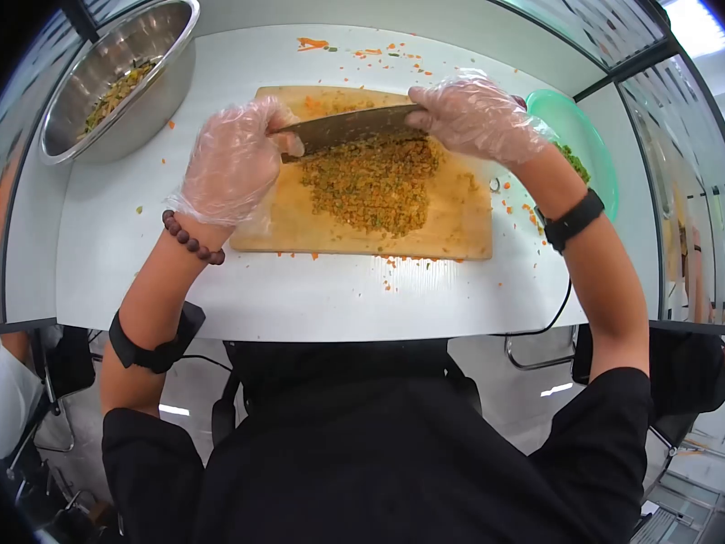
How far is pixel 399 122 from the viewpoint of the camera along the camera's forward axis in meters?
0.27

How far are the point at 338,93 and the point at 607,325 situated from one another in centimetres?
41.3

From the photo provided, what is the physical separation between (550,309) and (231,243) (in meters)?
0.46

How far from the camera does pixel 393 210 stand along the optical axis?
0.990ft

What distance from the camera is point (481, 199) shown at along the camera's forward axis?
12.83 inches

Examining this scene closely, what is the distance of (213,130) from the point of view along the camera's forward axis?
0.17 meters

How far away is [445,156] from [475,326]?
0.739 feet

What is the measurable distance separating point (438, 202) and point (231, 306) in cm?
27.2

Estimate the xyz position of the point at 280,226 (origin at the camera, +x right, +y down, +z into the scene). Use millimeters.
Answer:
(-89, -50, 292)

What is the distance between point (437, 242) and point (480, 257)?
61 millimetres

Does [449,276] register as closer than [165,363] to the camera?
No

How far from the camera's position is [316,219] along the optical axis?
297 millimetres

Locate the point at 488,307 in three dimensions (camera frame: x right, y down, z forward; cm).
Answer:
(16.7, 4.6, 34.2)

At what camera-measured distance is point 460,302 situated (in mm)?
335

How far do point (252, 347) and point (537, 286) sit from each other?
1.541ft

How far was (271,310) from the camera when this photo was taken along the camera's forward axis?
0.30 m

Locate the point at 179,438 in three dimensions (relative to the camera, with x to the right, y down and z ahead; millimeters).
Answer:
(-193, 165, 201)

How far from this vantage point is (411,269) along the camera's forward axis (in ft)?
1.07

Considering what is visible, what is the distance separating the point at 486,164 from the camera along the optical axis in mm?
333
